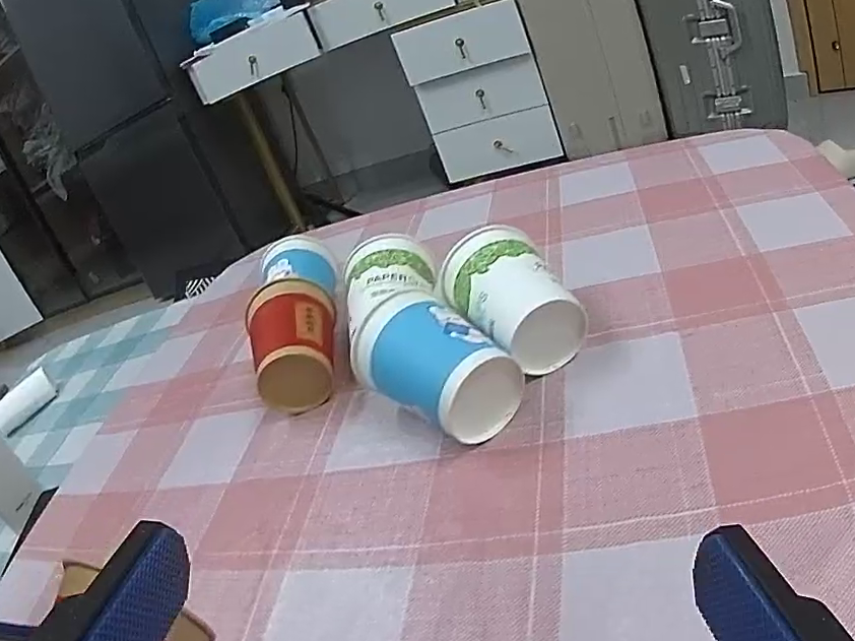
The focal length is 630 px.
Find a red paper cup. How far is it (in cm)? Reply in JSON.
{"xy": [290, 312], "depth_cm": 43.8}
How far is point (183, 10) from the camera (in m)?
1.746
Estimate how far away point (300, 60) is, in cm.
157.2
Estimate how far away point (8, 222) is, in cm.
222.5
